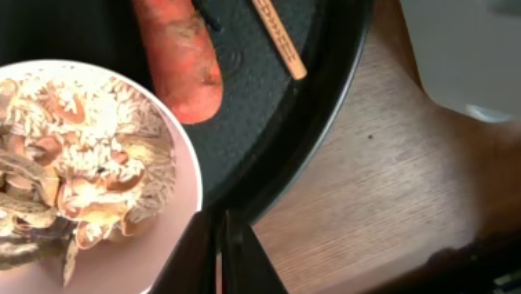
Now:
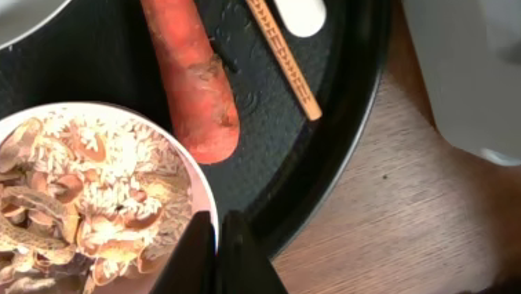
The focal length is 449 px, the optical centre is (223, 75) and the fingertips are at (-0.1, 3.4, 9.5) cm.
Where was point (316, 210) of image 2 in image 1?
[298, 174]
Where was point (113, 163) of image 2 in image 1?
[93, 125]
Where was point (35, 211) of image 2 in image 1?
[13, 175]
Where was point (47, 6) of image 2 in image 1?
out of view
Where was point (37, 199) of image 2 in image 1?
[14, 161]
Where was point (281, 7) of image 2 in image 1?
out of view
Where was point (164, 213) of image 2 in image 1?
[147, 175]
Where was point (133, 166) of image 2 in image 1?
[114, 127]
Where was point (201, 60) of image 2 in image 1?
[182, 16]
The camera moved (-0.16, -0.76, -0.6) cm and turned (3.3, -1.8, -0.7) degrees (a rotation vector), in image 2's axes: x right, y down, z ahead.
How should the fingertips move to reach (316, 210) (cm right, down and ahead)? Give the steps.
Match in image 1: (298, 174)
Lens distortion: small
Without the rotation = (298, 174) rotated by (-3.3, 1.8, 0.7) degrees = (312, 203)
Parallax in y = 203 - 210 = -7 px, too small to triangulate
Depth: about 23.3 cm
Right of the camera = (x - centre x) * depth / focal length = (316 - 223) * 23.3 / 449 = 4.8 cm
Down from the camera = (y - centre y) * depth / focal length = (210 - 75) * 23.3 / 449 = 7.0 cm
From the fingertips = (right, down, depth) - fingertips = (4.8, 7.0, 23.3) - (-0.1, 3.4, 9.5) = (4.9, 3.6, 13.8) cm
Would the fingertips close on that exact spot? no
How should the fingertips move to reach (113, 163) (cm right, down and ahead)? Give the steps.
Match in image 1: (93, 125)
Lens distortion: small
Without the rotation = (93, 125) rotated by (-3.3, 1.8, 0.7) degrees = (106, 149)
Parallax in y = 149 - 163 = -14 px
Pixels from centre = 149 - 75 = 74 px
Depth = (focal length * move down - pixels from centre * move ahead) / parallax = (449 * (-0.76) - 74 * (-0.6)) / (-14) = (-341.24 - (-44.4)) / (-14) = -296.84 / (-14) = 21.2 cm
Right of the camera = (x - centre x) * depth / focal length = (113 - 223) * 21.2 / 449 = -5.2 cm
Down from the camera = (y - centre y) * depth / focal length = (163 - 75) * 21.2 / 449 = 4.2 cm
From the fingertips = (right, down, depth) - fingertips = (-5.2, 4.2, 21.2) - (-0.1, 3.4, 9.5) = (-5.1, 0.8, 11.7) cm
Would the fingertips close on that exact spot? no
